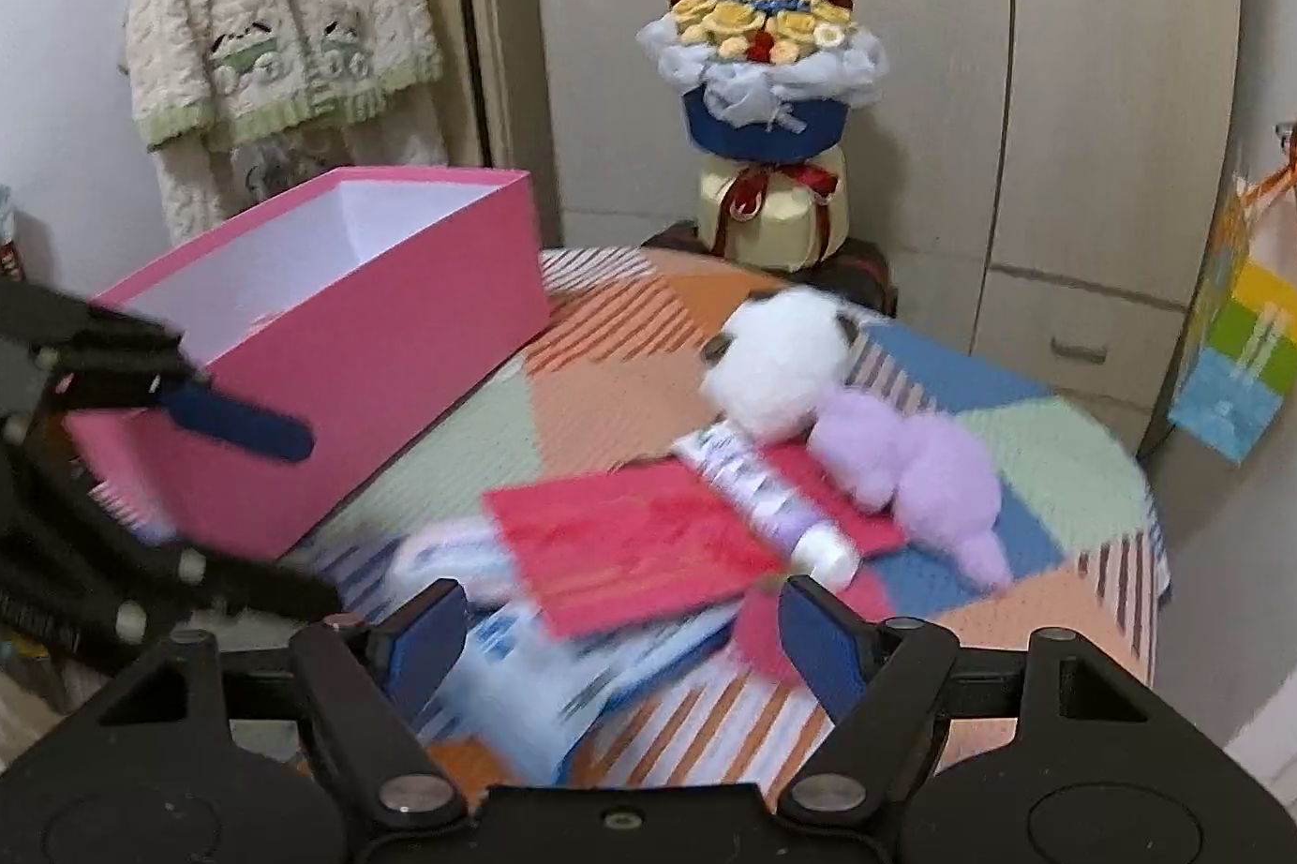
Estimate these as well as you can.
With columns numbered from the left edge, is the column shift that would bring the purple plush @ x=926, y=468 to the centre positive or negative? negative
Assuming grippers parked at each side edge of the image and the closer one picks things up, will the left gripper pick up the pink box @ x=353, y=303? yes
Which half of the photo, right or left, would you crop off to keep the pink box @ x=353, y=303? right
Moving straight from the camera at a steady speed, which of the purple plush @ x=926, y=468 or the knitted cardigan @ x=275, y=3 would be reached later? the knitted cardigan
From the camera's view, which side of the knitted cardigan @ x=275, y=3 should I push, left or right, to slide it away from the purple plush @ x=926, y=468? right
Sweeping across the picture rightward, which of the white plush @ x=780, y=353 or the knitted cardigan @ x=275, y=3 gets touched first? the knitted cardigan
